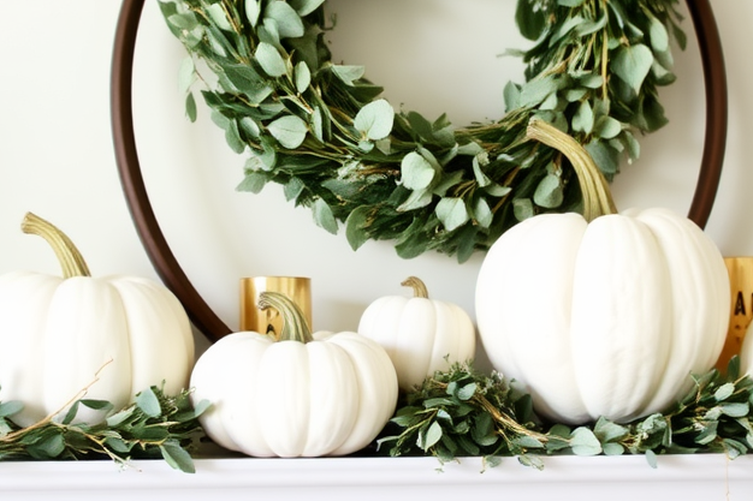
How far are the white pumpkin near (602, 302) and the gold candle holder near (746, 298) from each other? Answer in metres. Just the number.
0.23
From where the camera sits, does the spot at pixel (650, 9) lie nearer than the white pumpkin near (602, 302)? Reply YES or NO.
NO
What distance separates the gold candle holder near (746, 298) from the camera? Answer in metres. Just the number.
1.58
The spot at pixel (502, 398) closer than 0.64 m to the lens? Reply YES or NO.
NO
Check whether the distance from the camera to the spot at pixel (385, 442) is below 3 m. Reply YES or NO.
YES
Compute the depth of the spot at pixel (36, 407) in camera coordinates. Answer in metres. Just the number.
1.37
